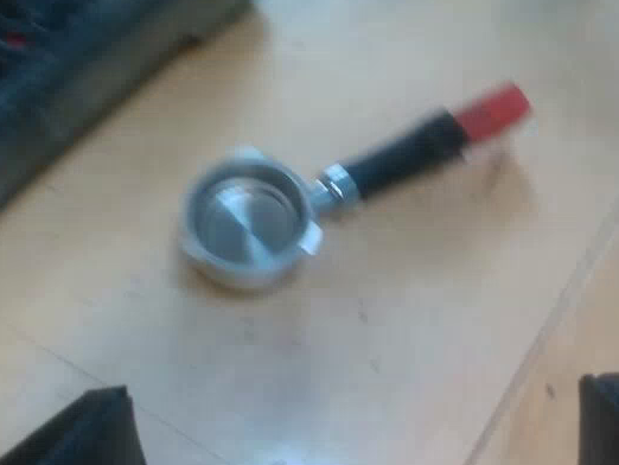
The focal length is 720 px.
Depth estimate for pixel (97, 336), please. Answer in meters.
0.325 m.
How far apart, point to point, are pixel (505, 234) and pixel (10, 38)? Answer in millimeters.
256 mm.
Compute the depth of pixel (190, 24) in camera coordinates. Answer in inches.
15.7 in.
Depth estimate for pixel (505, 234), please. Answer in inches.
15.0 in.
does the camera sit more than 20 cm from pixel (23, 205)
Yes.
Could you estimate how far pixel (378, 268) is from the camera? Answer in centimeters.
36.1 cm.
